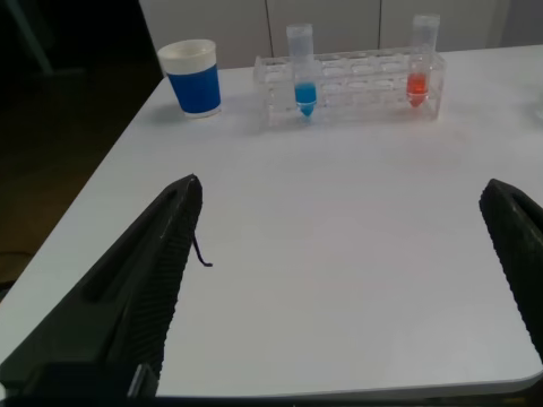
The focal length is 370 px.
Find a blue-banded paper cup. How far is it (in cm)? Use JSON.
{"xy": [186, 57], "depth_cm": 46.6}
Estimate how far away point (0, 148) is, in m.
2.12
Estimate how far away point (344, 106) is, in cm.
48.0
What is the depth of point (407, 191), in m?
0.37
